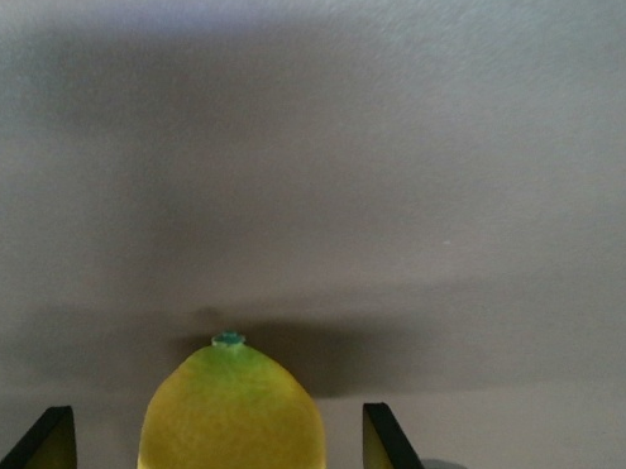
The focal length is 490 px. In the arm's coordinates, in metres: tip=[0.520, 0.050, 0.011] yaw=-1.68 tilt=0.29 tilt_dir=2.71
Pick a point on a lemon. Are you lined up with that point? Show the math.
Lemon: pixel (230, 435)
Where the gripper would land: (220, 411)
Offset right in the image ≈ 0.007 m
Offset up in the image ≈ 0.018 m, ignoring height (the point only appears below the landing spot because of the viewpoint)
Image right, in the arm's axes = (cos(yaw), sin(yaw)) = (cos(-1.68), sin(-1.68)) = (-0.109, -0.994)
Image up, in the arm's axes = (-sin(yaw), cos(yaw)) = (0.994, -0.109)
Move = offset right * image right + offset up * image up = 0.007 * (-0.109, -0.994) + 0.018 * (0.994, -0.109) = (0.017, -0.009) m
Target = tip + move = (0.520, 0.050) + (0.017, -0.009) = (0.537, 0.041) m
Length of the move = sqrt(0.017^2 + (-0.009)^2) = 0.019 m
Lined up (within 0.02 m)? 0.019 < 0.02, so yes
